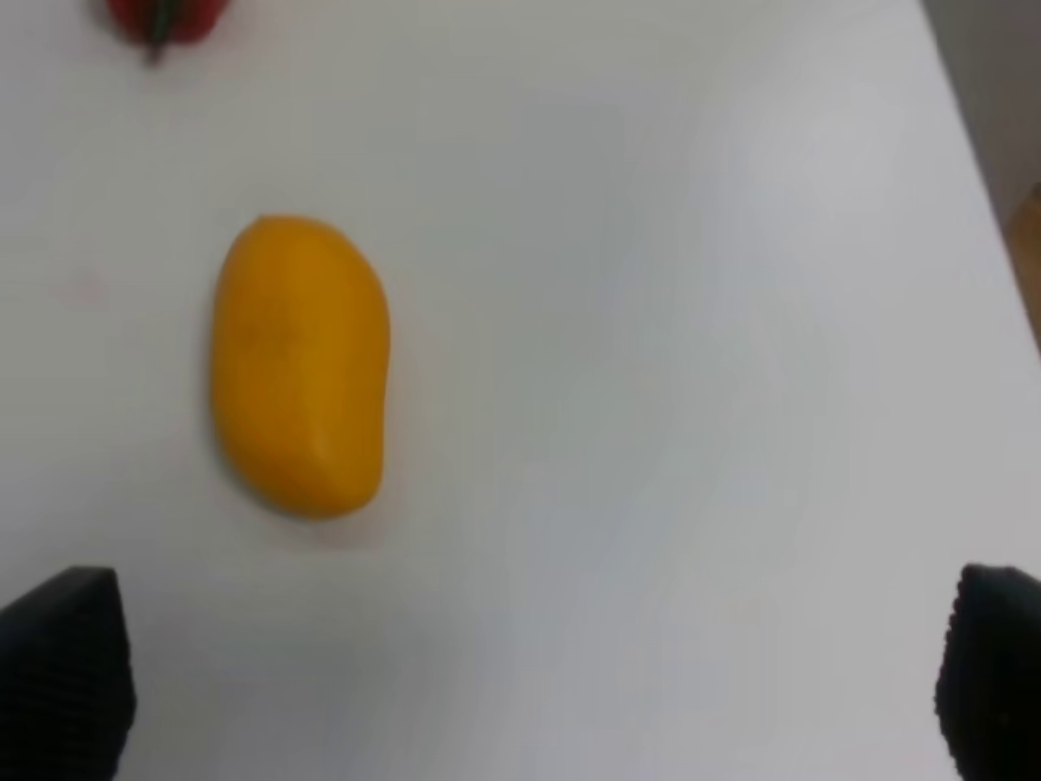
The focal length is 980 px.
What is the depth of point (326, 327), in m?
0.356
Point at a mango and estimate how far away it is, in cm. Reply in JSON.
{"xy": [301, 316], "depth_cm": 35.3}
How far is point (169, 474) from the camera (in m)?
0.378
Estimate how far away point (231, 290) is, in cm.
36.3
